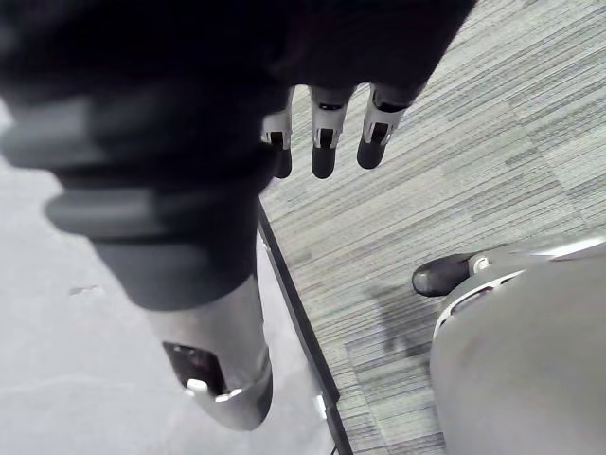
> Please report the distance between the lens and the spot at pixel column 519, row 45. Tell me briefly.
Somewhere near 23.6 in.
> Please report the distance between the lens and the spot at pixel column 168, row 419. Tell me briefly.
Somewhere near 12.8 in.
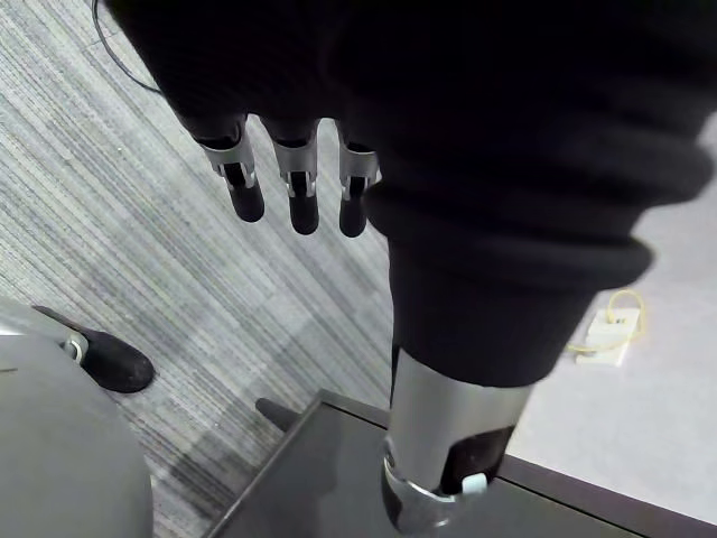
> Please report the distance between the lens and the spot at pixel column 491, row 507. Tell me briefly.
Somewhere near 7.8 in.
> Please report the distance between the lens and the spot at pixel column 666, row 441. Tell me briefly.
Somewhere near 21.7 in.
